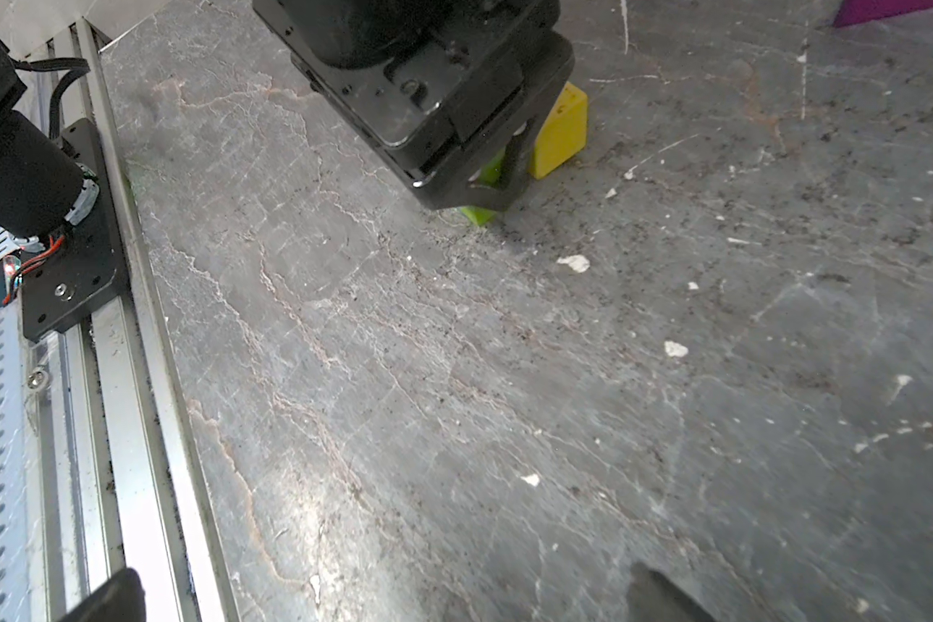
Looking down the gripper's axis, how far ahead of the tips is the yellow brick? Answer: 175 millimetres
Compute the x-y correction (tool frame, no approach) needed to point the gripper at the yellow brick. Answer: 76 millimetres right / 55 millimetres up
